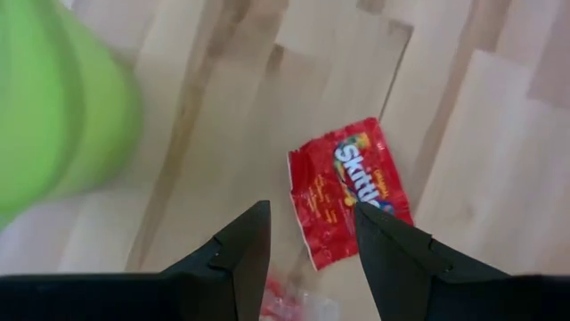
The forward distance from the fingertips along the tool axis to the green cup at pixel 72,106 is 2.2 centimeters.
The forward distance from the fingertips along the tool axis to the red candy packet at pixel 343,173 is 7.9 centimeters.
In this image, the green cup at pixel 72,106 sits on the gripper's left.
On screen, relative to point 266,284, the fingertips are higher.
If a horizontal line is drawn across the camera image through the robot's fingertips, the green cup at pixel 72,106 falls above it.
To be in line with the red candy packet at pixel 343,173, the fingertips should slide 2.6 centimeters to the right.
